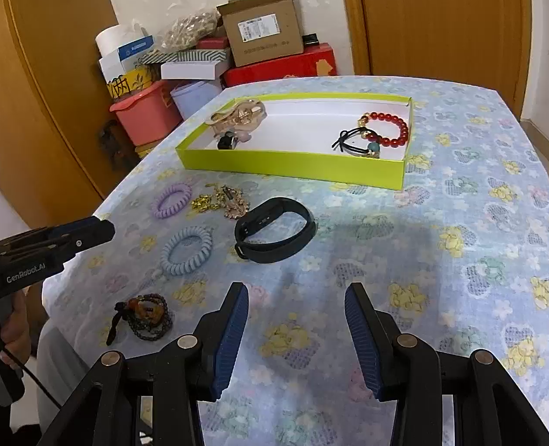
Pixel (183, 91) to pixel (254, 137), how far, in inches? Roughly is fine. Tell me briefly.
Straight-line distance, pixel (183, 91) to pixel (254, 137): 25 inches.
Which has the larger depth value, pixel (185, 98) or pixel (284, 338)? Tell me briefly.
Of pixel (185, 98) and pixel (284, 338), the one sitting further away is pixel (185, 98).
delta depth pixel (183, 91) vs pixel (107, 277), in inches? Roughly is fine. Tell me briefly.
The additional distance from the camera to pixel (183, 91), beyond pixel (107, 277), is 22 inches.
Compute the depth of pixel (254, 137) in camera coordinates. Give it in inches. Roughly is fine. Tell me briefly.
Along the camera's viewing axis, pixel (254, 137) is 14 inches out.
